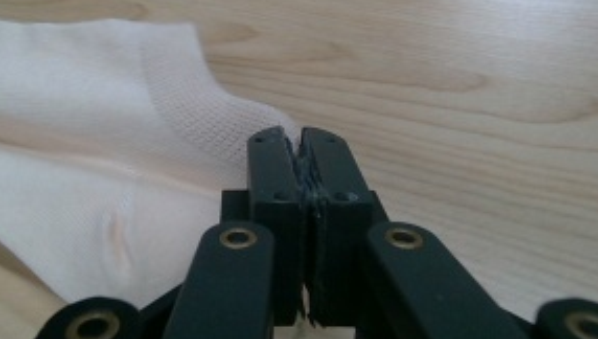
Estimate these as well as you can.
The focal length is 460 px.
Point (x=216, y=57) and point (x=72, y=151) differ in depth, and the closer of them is point (x=72, y=151).
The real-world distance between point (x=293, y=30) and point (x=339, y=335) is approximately 11 centimetres.
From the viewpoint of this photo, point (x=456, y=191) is 14 centimetres away.
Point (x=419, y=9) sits 17 centimetres from the camera.
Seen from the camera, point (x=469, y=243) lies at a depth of 13 centimetres.
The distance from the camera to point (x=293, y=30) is 17 centimetres.
